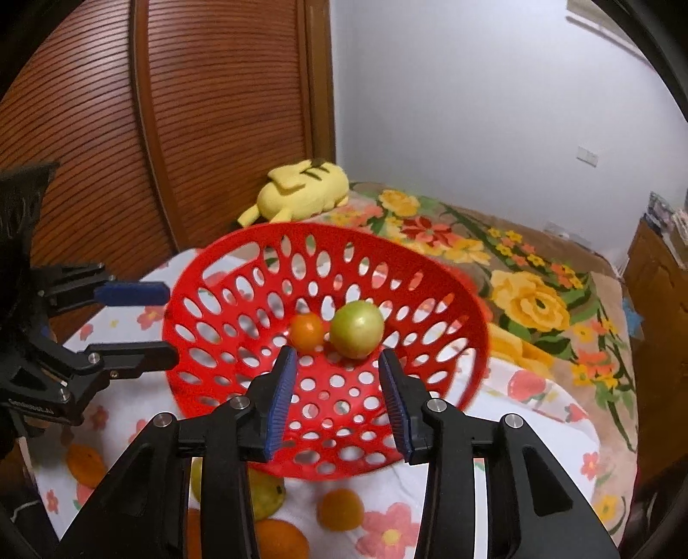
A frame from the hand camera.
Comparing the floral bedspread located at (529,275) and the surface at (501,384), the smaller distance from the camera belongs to the surface at (501,384).
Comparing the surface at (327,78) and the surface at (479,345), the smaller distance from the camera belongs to the surface at (479,345).
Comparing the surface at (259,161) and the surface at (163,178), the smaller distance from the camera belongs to the surface at (163,178).
